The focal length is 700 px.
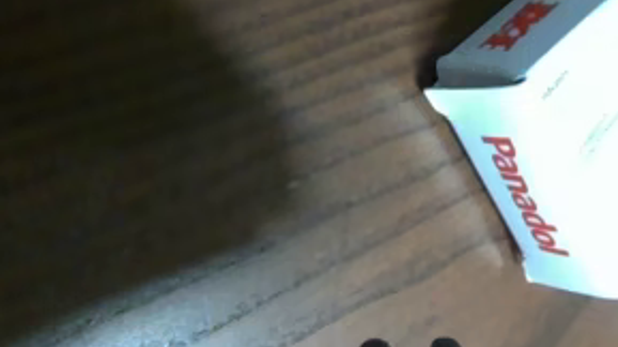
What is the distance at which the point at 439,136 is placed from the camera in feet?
0.415

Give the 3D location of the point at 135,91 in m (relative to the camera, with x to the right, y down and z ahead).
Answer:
(-0.024, -0.012, 0.100)

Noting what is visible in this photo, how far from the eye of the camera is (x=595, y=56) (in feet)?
0.364

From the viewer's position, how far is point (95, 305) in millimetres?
105

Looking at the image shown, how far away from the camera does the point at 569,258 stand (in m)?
0.126

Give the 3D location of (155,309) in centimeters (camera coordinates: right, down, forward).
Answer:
(-2.2, 2.0, 10.9)

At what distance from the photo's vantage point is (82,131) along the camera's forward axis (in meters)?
0.098

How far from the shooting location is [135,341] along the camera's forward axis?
109mm

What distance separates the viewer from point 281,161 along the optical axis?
4.44 inches

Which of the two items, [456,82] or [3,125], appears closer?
[3,125]

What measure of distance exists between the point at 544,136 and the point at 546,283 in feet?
0.142

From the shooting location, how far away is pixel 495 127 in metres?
0.114

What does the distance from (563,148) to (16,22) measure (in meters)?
0.083

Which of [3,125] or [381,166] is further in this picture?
[381,166]

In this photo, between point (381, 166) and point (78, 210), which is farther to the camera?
point (381, 166)

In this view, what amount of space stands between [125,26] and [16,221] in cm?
2.9

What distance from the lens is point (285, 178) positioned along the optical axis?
0.373 feet

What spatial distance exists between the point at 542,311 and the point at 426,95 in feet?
0.199

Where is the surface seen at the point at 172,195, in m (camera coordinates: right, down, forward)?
(-0.020, 0.003, 0.106)

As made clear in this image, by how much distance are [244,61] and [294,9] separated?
1.1 cm
